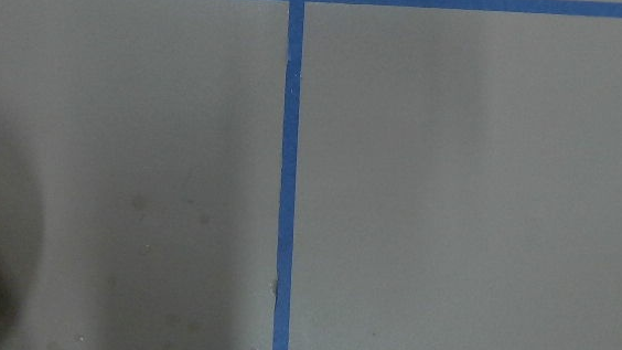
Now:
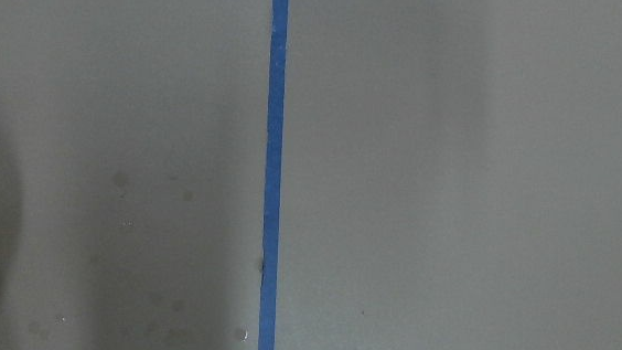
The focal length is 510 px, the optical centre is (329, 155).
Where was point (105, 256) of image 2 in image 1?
[123, 277]
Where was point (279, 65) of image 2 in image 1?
[294, 93]
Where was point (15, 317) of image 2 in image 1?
[35, 337]
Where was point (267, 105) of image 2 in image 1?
[282, 131]
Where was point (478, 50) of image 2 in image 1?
[485, 79]
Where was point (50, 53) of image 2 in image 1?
[72, 80]
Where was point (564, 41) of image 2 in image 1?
[569, 70]
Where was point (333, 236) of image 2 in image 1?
[345, 259]
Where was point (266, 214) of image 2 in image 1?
[280, 237]
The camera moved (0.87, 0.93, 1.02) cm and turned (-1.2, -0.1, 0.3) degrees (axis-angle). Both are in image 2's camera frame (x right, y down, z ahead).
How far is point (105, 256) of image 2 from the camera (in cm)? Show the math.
In image 1: (123, 277)
Lens distortion: small
With the camera's turn undone = (123, 277) rotated by (1.2, 0.1, -0.3) degrees = (126, 267)
Parallax in x = 126 - 105 = 21 px
Pixels from centre = 126 - 329 = -203 px
Depth = (focal length · move right - pixels from centre · move ahead) / parallax = (510 · 0.87 - (-203) · 1.02) / 21 = (443.7 - (-207.06)) / 21 = 650.76 / 21 = 31.0 cm
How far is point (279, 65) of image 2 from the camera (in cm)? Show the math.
In image 1: (294, 93)
Lens distortion: small
With the camera's turn undone = (294, 93) rotated by (1.2, 0.1, -0.3) degrees = (294, 82)
Parallax in y = 82 - 65 = 17 px
Pixels from centre = 82 - 155 = -73 px
Depth = (focal length · move down - pixels from centre · move ahead) / parallax = (510 · 0.93 - (-73) · 1.02) / 17 = (474.3 - (-74.46)) / 17 = 548.76 / 17 = 32.3 cm
